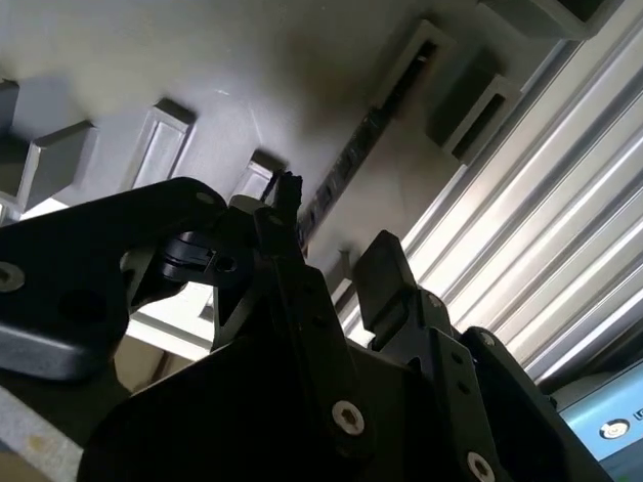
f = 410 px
Operator: Which of the spot at pixel <370, 442> or the spot at pixel <135, 282> is the shorter distance from the camera?
Robot: In this photo, of the spot at pixel <370, 442> and the spot at pixel <135, 282>, the one closer to the camera is the spot at pixel <370, 442>.
Operator: Say the depth of the spot at pixel <476, 394>.
Robot: From where the picture was taken, the spot at pixel <476, 394> is about 8.3 centimeters away.
Operator: Judge whether the spot at pixel <143, 93> lies more than 10 centimeters away from the camera.
Robot: Yes
